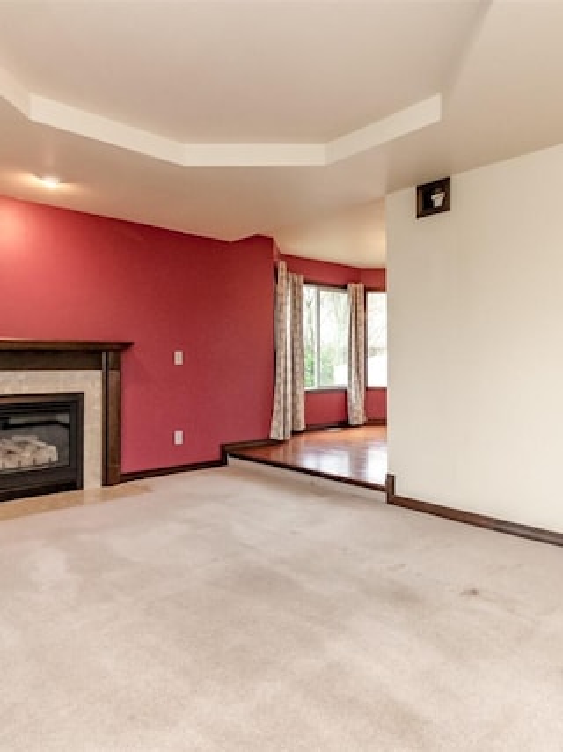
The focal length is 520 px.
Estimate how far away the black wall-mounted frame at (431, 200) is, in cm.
363.7
